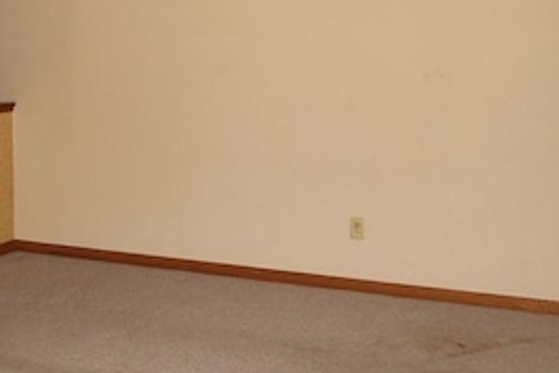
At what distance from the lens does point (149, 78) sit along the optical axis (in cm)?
593

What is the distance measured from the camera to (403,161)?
5.50 meters

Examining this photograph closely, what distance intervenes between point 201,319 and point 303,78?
1.38 m

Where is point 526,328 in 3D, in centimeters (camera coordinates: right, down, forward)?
(110, 64, 510)

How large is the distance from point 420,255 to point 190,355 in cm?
148

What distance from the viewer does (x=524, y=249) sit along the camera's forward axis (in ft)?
17.6

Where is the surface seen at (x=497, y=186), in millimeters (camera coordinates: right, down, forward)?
(1026, 0, 5359)

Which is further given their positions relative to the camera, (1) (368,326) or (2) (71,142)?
(2) (71,142)

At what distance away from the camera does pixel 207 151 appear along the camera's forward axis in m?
5.87

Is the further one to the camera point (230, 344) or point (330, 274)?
point (330, 274)

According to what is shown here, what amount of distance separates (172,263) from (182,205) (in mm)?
339

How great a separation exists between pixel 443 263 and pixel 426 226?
202mm

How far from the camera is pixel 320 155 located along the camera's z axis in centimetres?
565

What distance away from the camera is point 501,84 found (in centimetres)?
528

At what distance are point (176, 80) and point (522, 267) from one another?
6.62ft

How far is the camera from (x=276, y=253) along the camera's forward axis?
5814mm

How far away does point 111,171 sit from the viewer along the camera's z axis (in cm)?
610

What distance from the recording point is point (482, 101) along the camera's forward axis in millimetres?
5324

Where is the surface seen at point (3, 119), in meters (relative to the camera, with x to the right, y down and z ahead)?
(-1.60, -0.39, 6.18)

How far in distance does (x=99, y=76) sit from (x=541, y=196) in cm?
244
